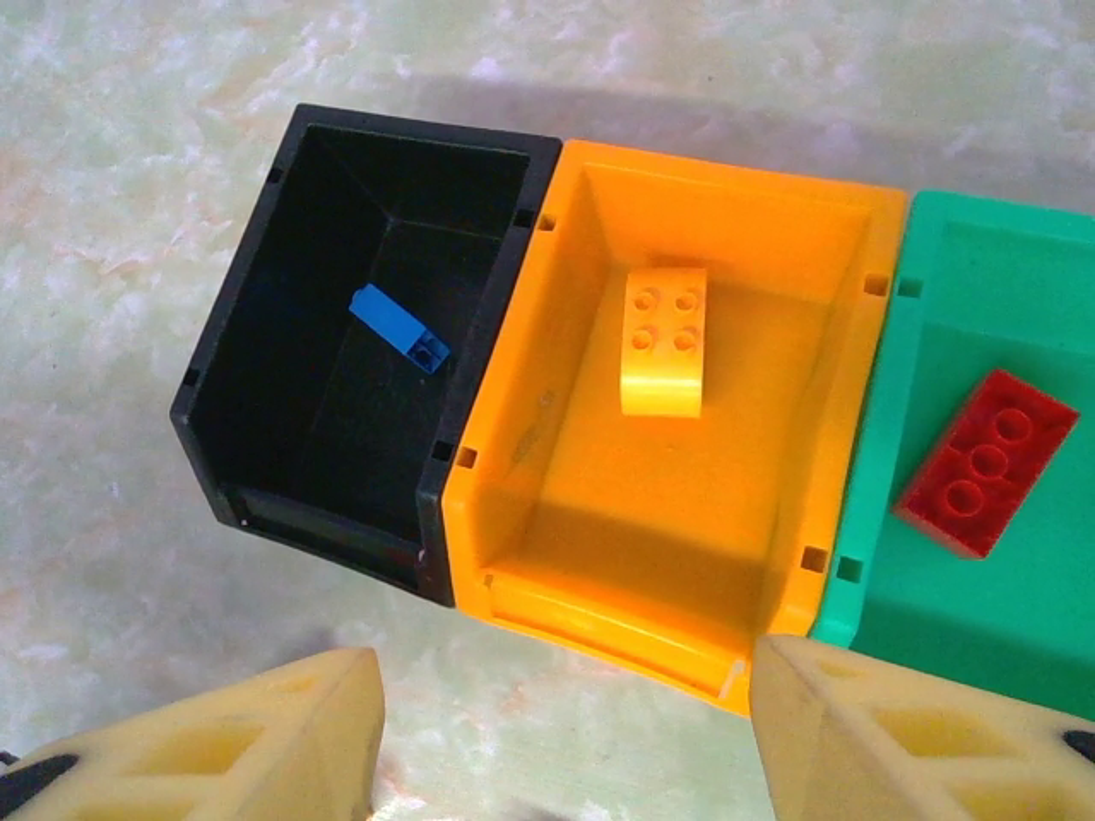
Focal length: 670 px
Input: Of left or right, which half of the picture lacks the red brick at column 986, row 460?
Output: Left
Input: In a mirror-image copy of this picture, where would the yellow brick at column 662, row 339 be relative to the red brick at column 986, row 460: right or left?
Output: Right
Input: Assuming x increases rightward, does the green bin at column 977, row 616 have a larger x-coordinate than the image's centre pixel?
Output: Yes
